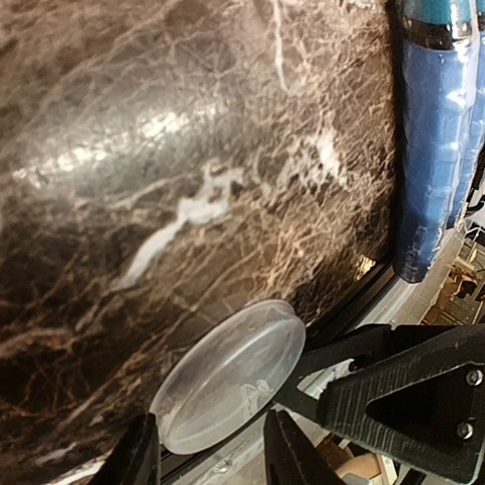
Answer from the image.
Operator: Right or left: which direction should I push the blue cover seen at [439, 76] to close its gap with the photo's centre line?
Robot: left
Operator: Of the left or right border of the picture, which does the blue cover seen at [439, 76] sit nearer to?
Robot: right
